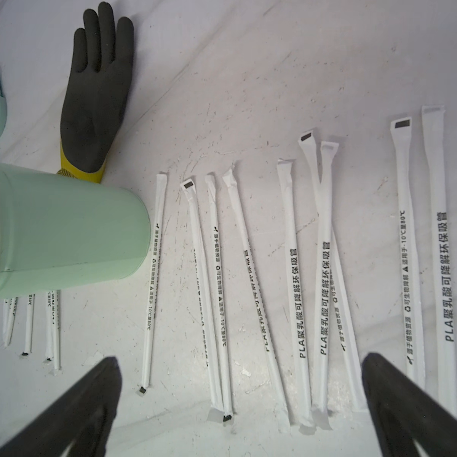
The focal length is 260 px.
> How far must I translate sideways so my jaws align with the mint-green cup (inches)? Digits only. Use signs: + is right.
-6.2
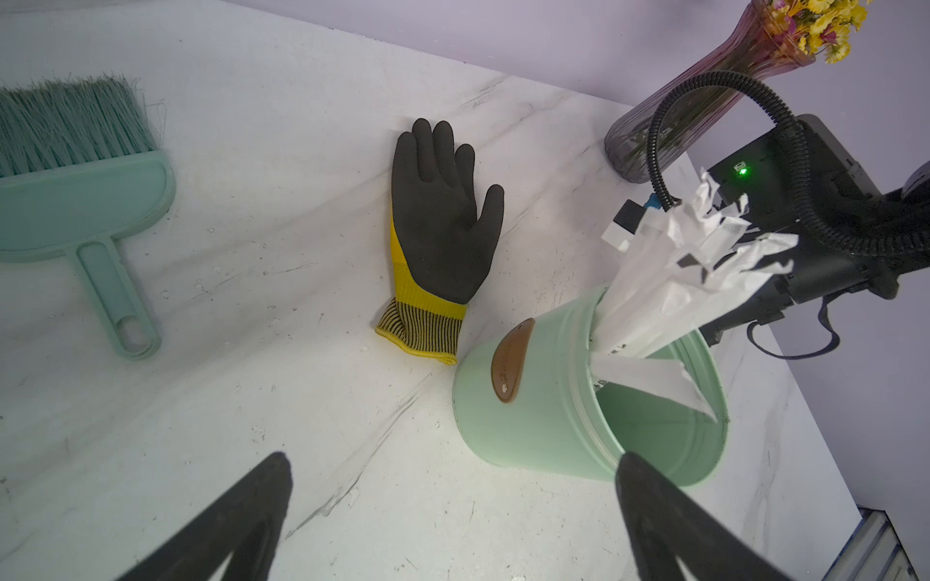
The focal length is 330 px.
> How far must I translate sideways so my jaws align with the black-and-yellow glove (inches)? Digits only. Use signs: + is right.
-0.5
